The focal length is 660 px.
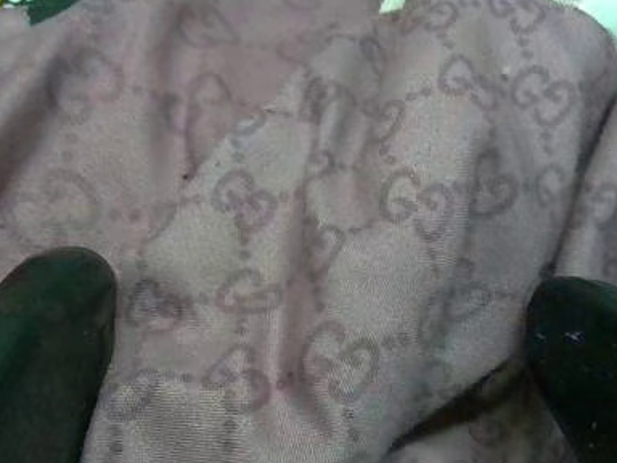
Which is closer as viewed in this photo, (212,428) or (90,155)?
(212,428)

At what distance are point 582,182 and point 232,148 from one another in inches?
2.25

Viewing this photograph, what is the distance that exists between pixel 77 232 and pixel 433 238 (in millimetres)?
59

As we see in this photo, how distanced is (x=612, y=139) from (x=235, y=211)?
6.2 cm

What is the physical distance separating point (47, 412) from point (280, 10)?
10.7cm

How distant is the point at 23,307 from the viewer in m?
0.075

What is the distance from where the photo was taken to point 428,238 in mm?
88

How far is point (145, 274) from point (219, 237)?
0.013 meters

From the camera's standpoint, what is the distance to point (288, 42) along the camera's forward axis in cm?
14.4

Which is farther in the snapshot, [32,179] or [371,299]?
[32,179]

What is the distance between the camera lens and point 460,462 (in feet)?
0.316

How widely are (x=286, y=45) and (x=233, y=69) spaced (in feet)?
0.049

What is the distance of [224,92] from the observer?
0.428 ft

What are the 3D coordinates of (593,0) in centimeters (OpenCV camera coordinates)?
(4.8, -3.9, 11.5)

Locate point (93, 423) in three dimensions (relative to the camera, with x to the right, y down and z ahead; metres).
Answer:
(-0.029, 0.026, 0.087)

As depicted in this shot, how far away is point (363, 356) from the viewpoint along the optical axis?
0.083 metres

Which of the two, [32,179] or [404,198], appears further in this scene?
[32,179]

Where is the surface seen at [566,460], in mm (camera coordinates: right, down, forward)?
(39, 35, 101)

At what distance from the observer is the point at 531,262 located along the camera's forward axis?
10.2 cm

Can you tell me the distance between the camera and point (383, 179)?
91 mm

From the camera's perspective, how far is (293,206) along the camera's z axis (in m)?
0.099
